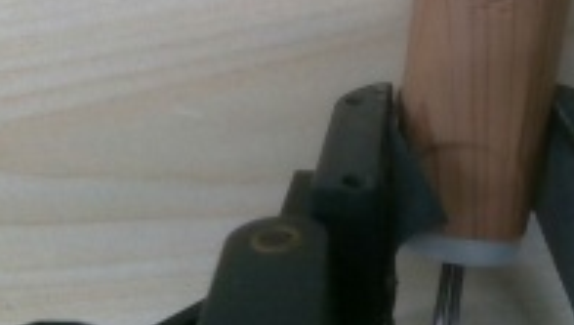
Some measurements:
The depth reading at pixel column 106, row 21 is 0.144 m.
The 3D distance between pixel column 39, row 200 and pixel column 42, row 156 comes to 0.011 m.
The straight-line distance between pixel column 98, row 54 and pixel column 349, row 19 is 0.056 m.
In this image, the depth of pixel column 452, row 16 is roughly 0.086 m.
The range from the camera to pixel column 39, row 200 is 0.162 m.
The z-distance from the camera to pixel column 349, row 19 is 0.132 m.
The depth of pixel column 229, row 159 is 0.148 m.
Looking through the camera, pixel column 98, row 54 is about 0.146 m away.
